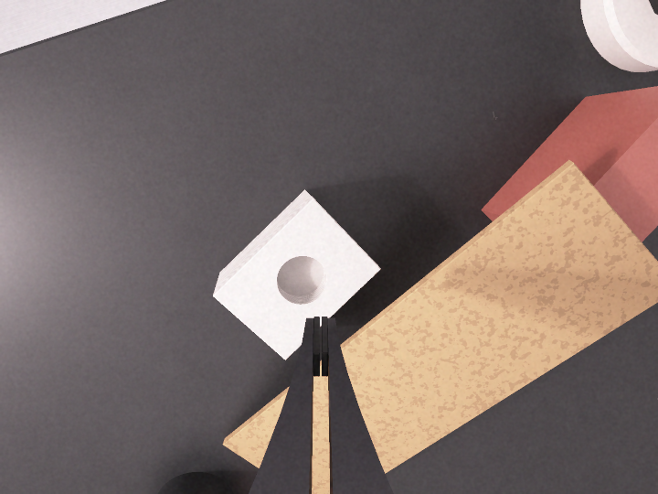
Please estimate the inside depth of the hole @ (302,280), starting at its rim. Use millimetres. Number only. 13
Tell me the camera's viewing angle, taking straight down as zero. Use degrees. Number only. 16
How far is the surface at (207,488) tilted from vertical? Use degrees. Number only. 10
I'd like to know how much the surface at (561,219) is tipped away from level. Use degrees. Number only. 18
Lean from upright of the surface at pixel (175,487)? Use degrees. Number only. 11
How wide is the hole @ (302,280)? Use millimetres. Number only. 25
